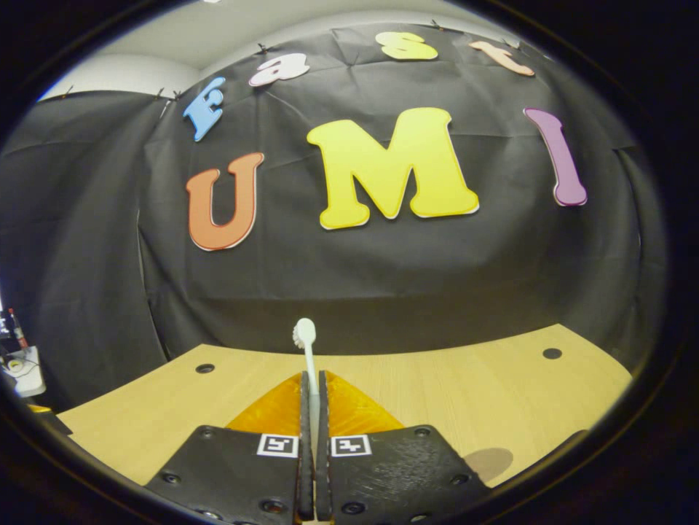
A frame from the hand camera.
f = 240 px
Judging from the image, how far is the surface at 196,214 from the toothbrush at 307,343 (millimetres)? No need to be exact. Approximately 702mm.
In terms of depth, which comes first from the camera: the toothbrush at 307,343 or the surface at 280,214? The toothbrush at 307,343.
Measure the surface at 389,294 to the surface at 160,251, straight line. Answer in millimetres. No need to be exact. Approximately 771mm.
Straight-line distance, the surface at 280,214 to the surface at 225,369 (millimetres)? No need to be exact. Approximately 504mm.
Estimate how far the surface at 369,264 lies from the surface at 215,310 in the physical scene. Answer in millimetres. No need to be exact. Approximately 497mm.
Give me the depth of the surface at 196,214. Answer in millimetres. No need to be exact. Approximately 621mm.
